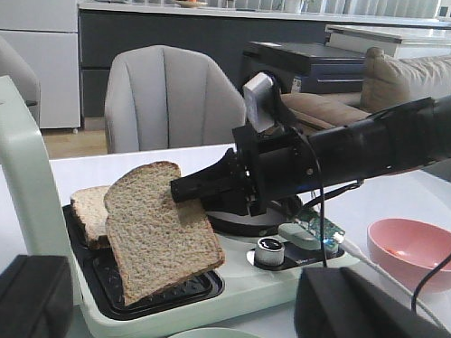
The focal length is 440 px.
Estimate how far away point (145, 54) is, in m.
1.450
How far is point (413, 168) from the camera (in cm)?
40.8
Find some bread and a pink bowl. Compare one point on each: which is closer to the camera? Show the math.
Bread: pixel (163, 239), depth: about 43.8 cm
Pink bowl: pixel (408, 248), depth: about 64.5 cm
Compare the depths: 43.8 < 64.5
Closer to the camera: bread
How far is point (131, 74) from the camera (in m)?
1.414
